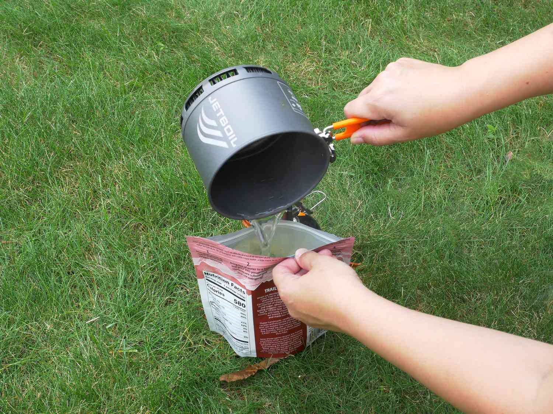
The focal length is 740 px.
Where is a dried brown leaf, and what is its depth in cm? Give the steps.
Pixel: (249, 370)
Edge pixels: (219, 380), (285, 356)
Apparent size = √((285 - 219)² + (380 - 356)²) = 70 px
True size ≈ 8.0 cm
Depth = focal length · true size / apparent size = 740 · 8.0 / 70 = 84.6 cm
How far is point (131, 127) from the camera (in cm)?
106.2
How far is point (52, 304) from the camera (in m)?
0.895
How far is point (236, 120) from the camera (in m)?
0.646
